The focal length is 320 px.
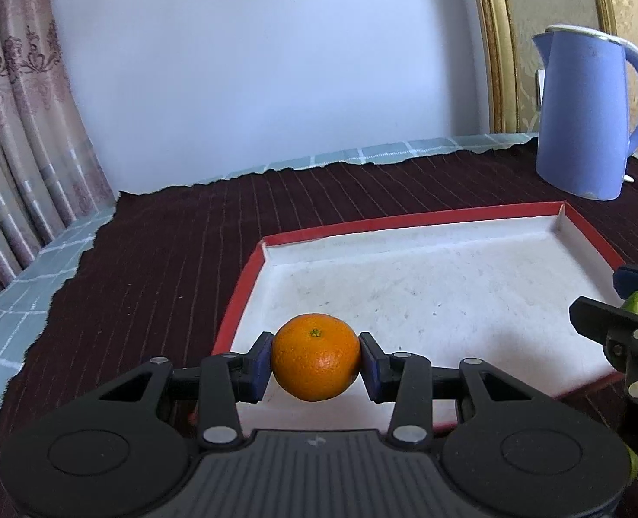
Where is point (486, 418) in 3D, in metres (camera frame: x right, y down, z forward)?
(0.039, 0.037, 0.061)

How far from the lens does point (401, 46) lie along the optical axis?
630mm

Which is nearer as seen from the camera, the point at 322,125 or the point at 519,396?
the point at 519,396

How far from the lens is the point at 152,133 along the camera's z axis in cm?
82.9

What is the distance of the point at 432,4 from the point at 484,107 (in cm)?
28.2

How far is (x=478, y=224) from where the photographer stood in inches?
10.80

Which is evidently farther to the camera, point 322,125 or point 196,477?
point 322,125

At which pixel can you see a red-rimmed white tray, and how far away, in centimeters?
(406,277), 26.5 centimeters

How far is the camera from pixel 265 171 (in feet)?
1.76

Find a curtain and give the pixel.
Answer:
(16, 125)

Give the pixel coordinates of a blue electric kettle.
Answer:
(591, 116)

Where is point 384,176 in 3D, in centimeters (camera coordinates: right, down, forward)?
(9.3, -11.7, 44.0)

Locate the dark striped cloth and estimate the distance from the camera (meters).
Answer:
(167, 255), 0.381 meters

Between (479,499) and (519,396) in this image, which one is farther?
(519,396)

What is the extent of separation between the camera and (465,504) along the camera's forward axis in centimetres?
3.9

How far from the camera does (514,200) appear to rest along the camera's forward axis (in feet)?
1.11

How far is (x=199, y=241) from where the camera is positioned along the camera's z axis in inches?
15.34

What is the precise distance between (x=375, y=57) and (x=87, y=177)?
39.48 inches

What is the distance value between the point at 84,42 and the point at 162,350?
1045 mm

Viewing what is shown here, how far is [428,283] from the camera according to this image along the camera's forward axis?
253 millimetres

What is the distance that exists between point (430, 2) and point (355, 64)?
25.2cm
